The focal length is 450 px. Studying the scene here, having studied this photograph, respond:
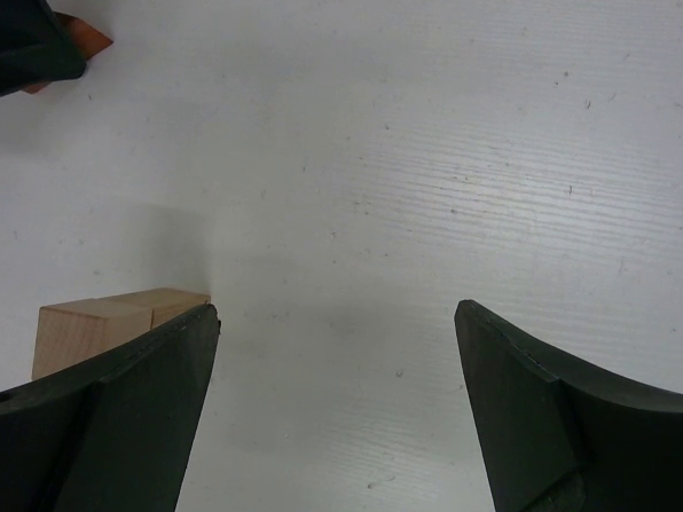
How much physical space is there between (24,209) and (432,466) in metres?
0.28

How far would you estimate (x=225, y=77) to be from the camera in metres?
0.25

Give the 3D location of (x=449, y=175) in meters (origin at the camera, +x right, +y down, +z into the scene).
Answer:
(0.057, -0.042, 0.235)

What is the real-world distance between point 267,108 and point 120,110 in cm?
8.8

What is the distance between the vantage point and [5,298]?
0.27m

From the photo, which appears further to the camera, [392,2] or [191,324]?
[392,2]

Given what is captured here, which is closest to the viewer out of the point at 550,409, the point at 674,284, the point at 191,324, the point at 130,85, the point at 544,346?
the point at 550,409

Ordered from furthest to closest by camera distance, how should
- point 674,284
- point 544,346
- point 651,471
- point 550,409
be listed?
point 674,284, point 544,346, point 550,409, point 651,471

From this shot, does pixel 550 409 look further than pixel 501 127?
No

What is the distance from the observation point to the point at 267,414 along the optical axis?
0.25m

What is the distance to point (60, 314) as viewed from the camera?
169mm

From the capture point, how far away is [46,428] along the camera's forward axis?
0.222 ft

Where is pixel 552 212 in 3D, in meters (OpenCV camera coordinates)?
(0.108, -0.022, 0.228)

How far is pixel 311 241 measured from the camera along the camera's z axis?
0.810ft

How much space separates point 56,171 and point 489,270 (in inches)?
10.00

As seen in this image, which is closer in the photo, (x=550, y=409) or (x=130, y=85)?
(x=550, y=409)

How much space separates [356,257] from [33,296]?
7.68 inches

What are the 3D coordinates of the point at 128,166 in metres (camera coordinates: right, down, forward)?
(-0.122, -0.051, 0.262)

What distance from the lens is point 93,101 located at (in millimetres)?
264

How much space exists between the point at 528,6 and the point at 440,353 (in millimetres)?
186

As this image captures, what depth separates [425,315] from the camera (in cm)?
23.8

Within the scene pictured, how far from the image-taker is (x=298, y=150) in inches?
9.72

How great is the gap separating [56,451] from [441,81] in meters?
0.23
